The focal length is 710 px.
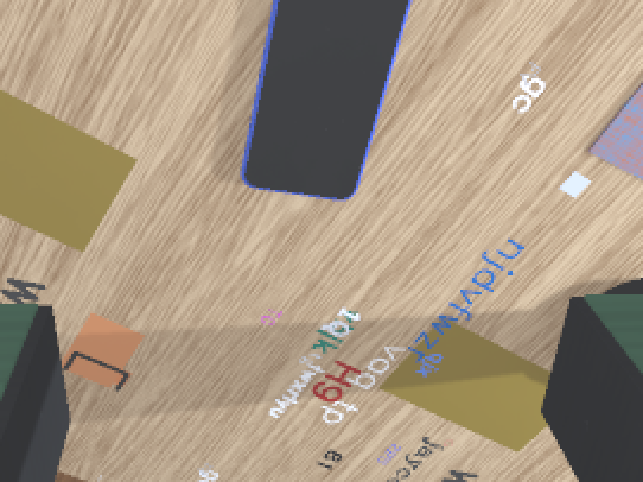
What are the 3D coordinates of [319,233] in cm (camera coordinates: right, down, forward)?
(-0.3, -0.5, 43.2)

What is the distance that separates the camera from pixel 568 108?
408 millimetres

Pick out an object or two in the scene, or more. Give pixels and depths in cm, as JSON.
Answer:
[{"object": "phone", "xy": [326, 62], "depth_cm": 36.7}]

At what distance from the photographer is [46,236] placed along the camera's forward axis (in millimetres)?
410

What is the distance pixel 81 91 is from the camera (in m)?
0.366

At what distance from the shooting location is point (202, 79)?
1.220 ft

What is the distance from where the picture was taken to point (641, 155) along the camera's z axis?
428mm

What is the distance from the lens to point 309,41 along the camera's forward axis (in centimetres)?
36.0

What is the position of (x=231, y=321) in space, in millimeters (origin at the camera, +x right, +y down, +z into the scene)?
(-60, 52, 460)

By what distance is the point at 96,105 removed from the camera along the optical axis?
14.63 inches

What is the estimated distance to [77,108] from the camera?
37.1cm
